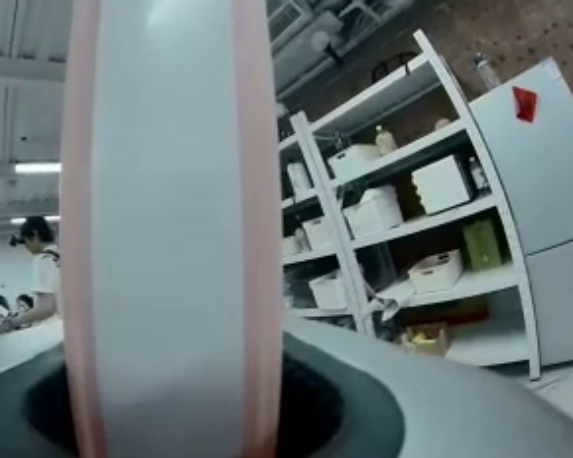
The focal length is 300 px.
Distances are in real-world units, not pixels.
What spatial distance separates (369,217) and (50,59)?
2.61 metres

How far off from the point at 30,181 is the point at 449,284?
16.469 ft

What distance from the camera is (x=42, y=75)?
4.865 ft

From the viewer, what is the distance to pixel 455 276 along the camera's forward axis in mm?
1858

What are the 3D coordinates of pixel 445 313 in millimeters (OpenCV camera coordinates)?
(1202, 646, 2284)

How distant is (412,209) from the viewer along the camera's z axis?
7.886ft

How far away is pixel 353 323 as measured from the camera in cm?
221.8

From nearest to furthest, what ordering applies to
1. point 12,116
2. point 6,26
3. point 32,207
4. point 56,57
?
point 6,26 < point 56,57 < point 12,116 < point 32,207

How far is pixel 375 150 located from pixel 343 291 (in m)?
0.99

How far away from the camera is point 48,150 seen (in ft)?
9.16

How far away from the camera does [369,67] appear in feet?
7.83

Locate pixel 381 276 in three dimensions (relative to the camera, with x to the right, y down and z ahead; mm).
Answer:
(771, 389, 2560)

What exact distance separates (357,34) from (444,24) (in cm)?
69.2

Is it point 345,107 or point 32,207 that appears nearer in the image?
point 345,107

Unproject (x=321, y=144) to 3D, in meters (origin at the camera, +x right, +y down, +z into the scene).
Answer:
(0.325, -0.713, 2.571)

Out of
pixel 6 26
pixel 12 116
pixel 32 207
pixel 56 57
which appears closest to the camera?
pixel 6 26

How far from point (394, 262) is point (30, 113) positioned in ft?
11.84

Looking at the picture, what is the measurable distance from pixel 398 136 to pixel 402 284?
1122 mm

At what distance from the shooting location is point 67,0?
115.8 centimetres

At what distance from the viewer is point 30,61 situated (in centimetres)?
140.5

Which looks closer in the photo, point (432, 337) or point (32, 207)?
point (432, 337)

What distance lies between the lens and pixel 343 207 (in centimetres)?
224.2
